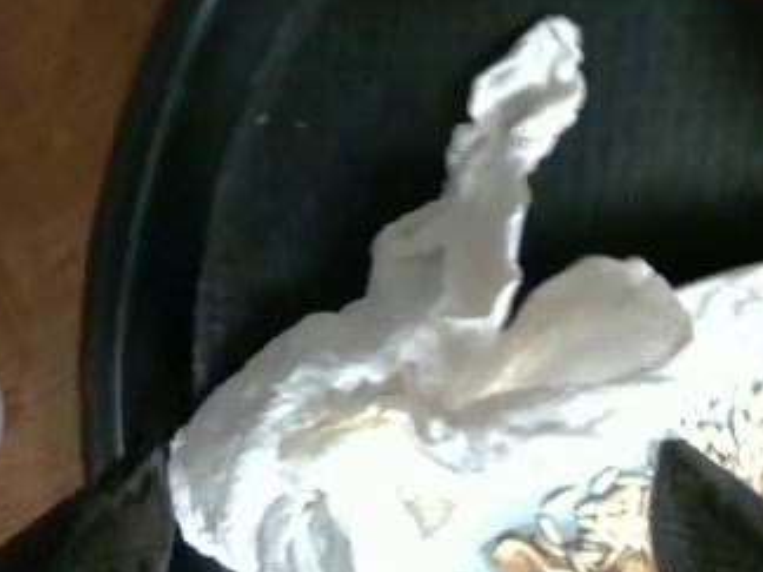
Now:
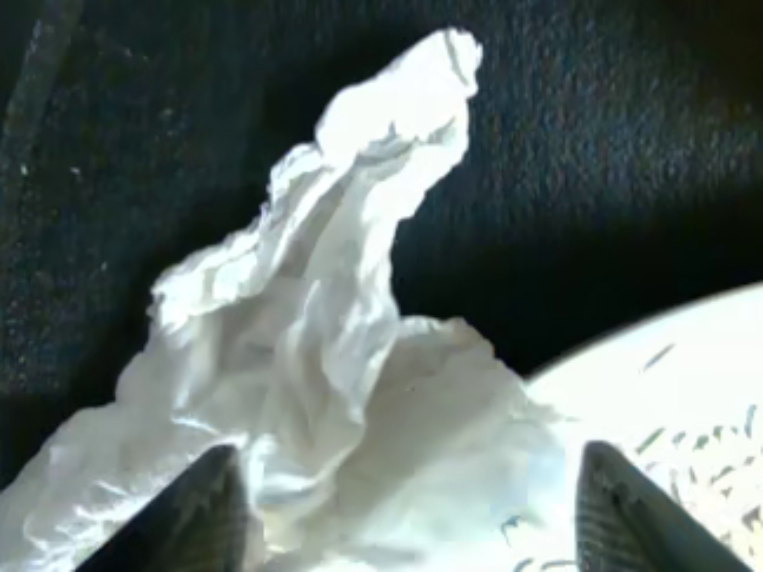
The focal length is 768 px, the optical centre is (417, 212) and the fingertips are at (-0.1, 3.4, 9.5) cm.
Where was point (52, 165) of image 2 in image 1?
[283, 120]
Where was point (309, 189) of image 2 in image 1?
[473, 155]
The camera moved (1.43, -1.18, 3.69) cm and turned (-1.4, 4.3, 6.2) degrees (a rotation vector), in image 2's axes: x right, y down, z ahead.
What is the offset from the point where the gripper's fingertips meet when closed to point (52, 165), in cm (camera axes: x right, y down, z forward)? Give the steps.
Match in image 1: (283, 120)
Lens distortion: small
Without the rotation = (283, 120) rotated by (1.4, -4.3, -6.2) degrees = (212, 118)
Shift in x = 212 - 52 = 160 px
Pixels from centre = 212 - 417 = -205 px
Depth = (focal length * move right - pixels from centre * move ahead) / shift = (768 * 1.43 - (-205) * 3.69) / 160 = (1098.24 - (-756.45)) / 160 = 1854.69 / 160 = 11.6 cm
Right of the camera = (x - centre x) * depth / focal length = (52 - 417) * 11.6 / 768 = -5.5 cm
Down from the camera = (y - centre y) * depth / focal length = (165 - 212) * 11.6 / 768 = -0.7 cm
Offset = (right, down, depth) - fingertips = (-5.5, -0.7, 11.6) - (-0.1, 3.4, 9.5) = (-5.4, -4.1, 2.1) cm
Would the fingertips close on that exact spot? no
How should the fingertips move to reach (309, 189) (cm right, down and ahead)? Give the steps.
Match in image 1: (473, 155)
Lens distortion: small
Without the rotation = (473, 155) rotated by (1.4, -4.3, -6.2) degrees = (408, 134)
Shift in x = 408 - 309 = 99 px
Pixels from centre = 408 - 417 = -9 px
Depth = (focal length * move right - pixels from centre * move ahead) / shift = (768 * 1.43 - (-9) * 3.69) / 99 = (1098.24 - (-33.21)) / 99 = 1131.45 / 99 = 11.4 cm
Right of the camera = (x - centre x) * depth / focal length = (309 - 417) * 11.4 / 768 = -1.6 cm
Down from the camera = (y - centre y) * depth / focal length = (189 - 212) * 11.4 / 768 = -0.3 cm
Offset = (right, down, depth) - fingertips = (-1.6, -0.3, 11.4) - (-0.1, 3.4, 9.5) = (-1.5, -3.7, 1.9) cm
Would the fingertips close on that exact spot? no
